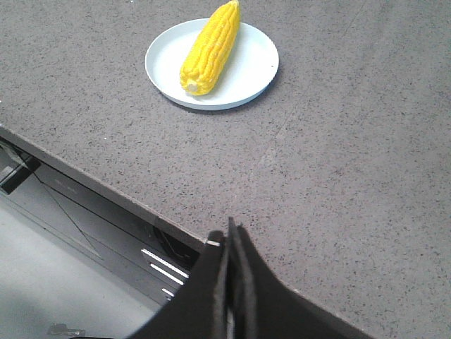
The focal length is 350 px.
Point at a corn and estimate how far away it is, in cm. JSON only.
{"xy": [202, 66], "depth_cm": 42.9}
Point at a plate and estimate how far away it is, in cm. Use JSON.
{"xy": [251, 67], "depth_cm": 49.6}
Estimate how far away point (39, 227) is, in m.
1.263
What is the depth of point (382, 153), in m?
0.409
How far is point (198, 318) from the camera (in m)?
0.067
